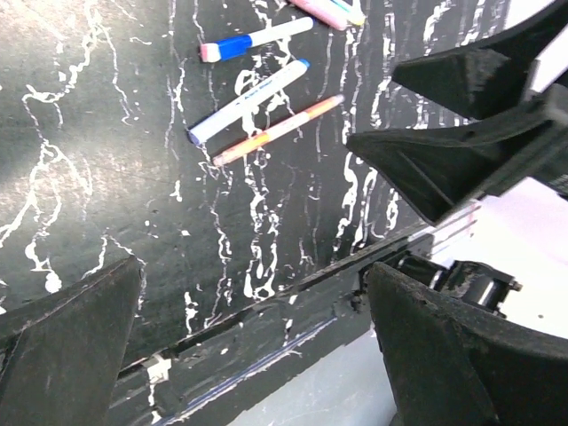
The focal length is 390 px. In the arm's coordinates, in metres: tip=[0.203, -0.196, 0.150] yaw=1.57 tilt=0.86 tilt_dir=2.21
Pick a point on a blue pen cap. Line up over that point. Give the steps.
Blue pen cap: at (233, 46)
Spot straight below the gripper: (106, 184)
Error right in the image ≈ 0.097 m
Error up in the image ≈ 0.081 m
Image right, in the arm's axes = (cos(yaw), sin(yaw)) = (cos(1.57), sin(1.57)) = (0.001, 1.000)
Image up, in the arm's axes = (-sin(yaw), cos(yaw)) = (-1.000, 0.001)
Move = error right × image right + error up × image up = 0.097 × (0.001, 1.000) + 0.081 × (-1.000, 0.001) = (-0.081, 0.097) m
Target = tip + move = (0.203, -0.196) + (-0.081, 0.097) = (0.122, -0.099) m
Distance to move = √((-0.081)² + 0.097²) = 0.126 m
Lined up before moving (within 0.02 m)? 0.126 ≥ 0.02, so no
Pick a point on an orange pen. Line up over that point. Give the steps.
Orange pen: at (283, 128)
Spot straight below the gripper: (106, 184)
Error right in the image ≈ 0.154 m
Error up in the image ≈ 0.017 m
Image right, in the arm's axes = (cos(yaw), sin(yaw)) = (cos(1.57), sin(1.57)) = (0.001, 1.000)
Image up, in the arm's axes = (-sin(yaw), cos(yaw)) = (-1.000, 0.001)
Move = error right × image right + error up × image up = 0.154 × (0.001, 1.000) + 0.017 × (-1.000, 0.001) = (-0.017, 0.154) m
Target = tip + move = (0.203, -0.196) + (-0.017, 0.154) = (0.186, -0.042) m
Distance to move = √((-0.017)² + 0.154²) = 0.155 m
Lined up before moving (within 0.02 m)? 0.155 ≥ 0.02, so no
